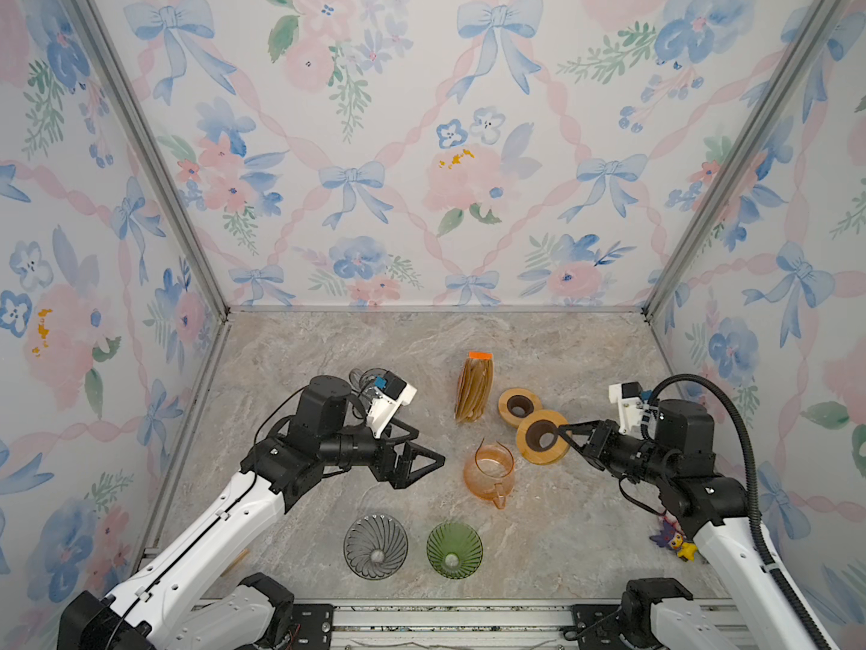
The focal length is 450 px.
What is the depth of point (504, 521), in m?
0.876
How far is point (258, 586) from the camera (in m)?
0.663
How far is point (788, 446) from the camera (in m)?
0.832
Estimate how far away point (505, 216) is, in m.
1.072
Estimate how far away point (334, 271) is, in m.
1.199
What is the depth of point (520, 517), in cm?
88.2
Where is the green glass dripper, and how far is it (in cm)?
(454, 550), 82.1 cm
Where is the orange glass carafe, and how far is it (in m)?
(485, 478), 0.952 m
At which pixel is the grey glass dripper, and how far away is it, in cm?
(377, 546), 82.3 cm
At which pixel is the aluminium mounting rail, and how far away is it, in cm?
(322, 632), 74.8 cm
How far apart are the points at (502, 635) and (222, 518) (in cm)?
53.9
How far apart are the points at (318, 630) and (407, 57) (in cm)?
101.8
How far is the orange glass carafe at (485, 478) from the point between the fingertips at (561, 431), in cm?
24.1
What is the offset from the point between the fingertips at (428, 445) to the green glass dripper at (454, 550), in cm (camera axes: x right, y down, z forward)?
5.0, 21.4, 10.7
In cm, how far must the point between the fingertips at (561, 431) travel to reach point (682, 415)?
21.8
